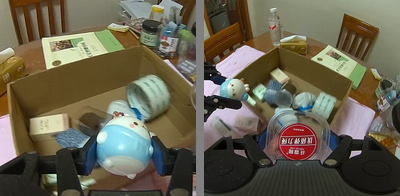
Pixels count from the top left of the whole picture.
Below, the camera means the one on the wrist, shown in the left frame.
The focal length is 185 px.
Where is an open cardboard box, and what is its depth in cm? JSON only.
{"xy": [87, 76], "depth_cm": 37.2}
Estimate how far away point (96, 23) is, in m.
1.396
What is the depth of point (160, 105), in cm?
33.7
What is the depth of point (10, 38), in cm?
109.0
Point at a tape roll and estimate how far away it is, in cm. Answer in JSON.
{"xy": [148, 95], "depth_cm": 32.9}
